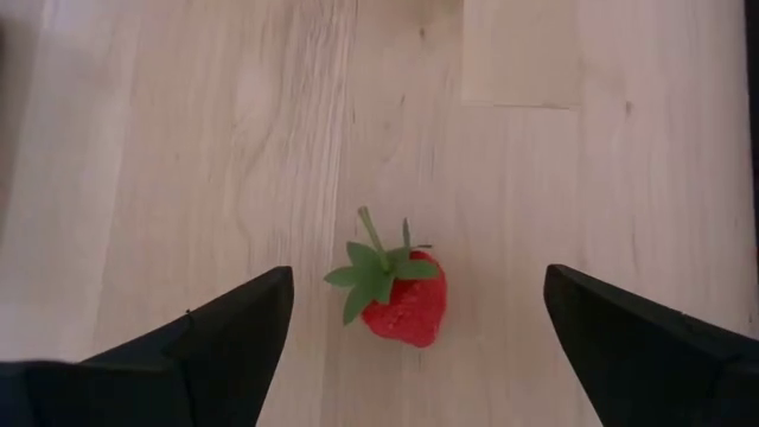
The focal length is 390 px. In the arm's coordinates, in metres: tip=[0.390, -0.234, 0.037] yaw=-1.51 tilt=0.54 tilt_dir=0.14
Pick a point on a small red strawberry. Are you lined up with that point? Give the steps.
Small red strawberry: pixel (404, 301)
Spot straight below the gripper: (417, 280)
Offset right in the image ≈ -0.004 m
Offset up in the image ≈ -0.007 m
Image right, in the arm's axes = (cos(yaw), sin(yaw)) = (cos(-1.51), sin(-1.51)) = (0.061, -0.998)
Image up, in the arm's axes = (-sin(yaw), cos(yaw)) = (0.998, 0.061)
Move = offset right × image right + offset up × image up = -0.004 × (0.061, -0.998) + (-0.007) × (0.998, 0.061) = (-0.007, 0.004) m
Goal = tip + move = (0.390, -0.234) + (-0.007, 0.004) = (0.383, -0.230) m
Length of the move = √((-0.007)² + 0.004²) = 0.008 m
Lined up (within 0.02 m)? 0.008 < 0.02, so yes
